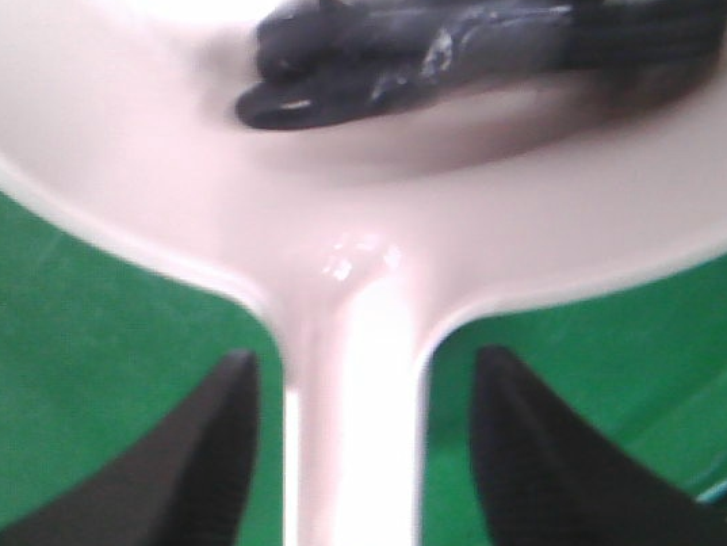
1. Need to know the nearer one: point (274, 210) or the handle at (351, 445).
Should be the handle at (351, 445).
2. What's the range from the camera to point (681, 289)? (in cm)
Maybe 19.9 cm.
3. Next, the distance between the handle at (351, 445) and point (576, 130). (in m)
I'd say 0.081 m.
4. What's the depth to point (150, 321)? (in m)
Approximately 0.204 m.
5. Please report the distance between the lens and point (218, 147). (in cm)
It's roughly 16.5 cm from the lens.
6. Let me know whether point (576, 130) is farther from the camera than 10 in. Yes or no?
No.
